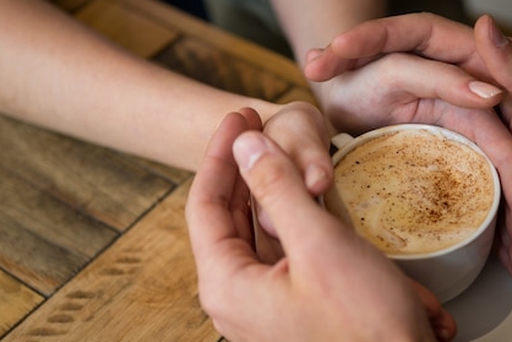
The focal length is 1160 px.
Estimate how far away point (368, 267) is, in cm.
56.3
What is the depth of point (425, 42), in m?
0.688
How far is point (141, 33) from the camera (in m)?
0.822
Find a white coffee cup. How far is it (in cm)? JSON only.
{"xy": [419, 201], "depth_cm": 63.7}
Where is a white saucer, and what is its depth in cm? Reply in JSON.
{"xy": [496, 310], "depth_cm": 64.6}
